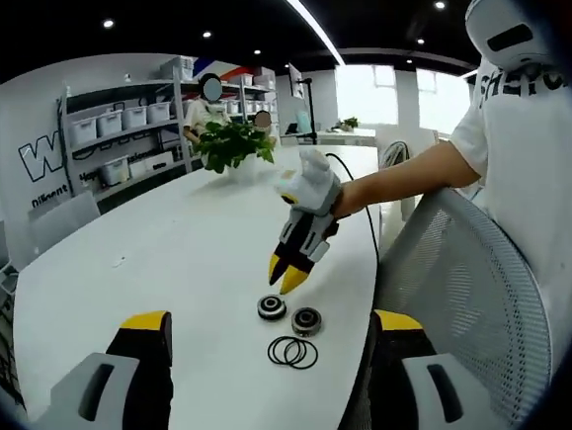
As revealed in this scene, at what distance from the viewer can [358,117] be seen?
4937mm

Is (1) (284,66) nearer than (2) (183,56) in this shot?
No

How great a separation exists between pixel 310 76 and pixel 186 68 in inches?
154.42

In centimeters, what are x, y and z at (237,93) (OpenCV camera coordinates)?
(-93.9, -242.3, 357.7)

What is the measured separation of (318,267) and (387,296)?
14.2 centimetres

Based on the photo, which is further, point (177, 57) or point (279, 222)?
point (177, 57)

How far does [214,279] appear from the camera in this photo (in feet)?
1.219

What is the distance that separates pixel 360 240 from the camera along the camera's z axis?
17.81 inches

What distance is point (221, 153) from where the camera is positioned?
2.830 feet

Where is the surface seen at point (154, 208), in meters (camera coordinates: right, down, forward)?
(-0.566, -0.032, 0.775)

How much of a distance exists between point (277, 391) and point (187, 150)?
9.202 ft

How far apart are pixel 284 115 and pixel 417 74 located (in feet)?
13.337

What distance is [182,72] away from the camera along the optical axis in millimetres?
2093

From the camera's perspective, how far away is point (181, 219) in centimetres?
63.6

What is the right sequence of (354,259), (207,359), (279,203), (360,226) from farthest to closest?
(279,203)
(360,226)
(354,259)
(207,359)

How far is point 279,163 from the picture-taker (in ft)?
4.145

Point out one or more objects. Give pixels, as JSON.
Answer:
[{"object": "rings", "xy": [293, 352]}]

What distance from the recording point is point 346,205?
30.7 cm
